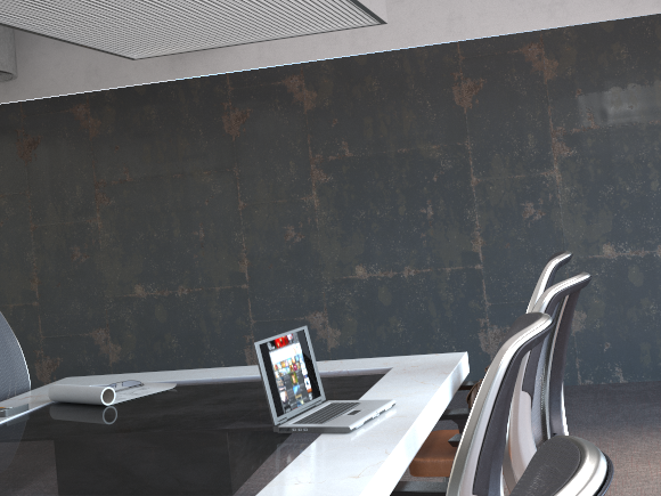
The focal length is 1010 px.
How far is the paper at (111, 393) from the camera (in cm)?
413.0
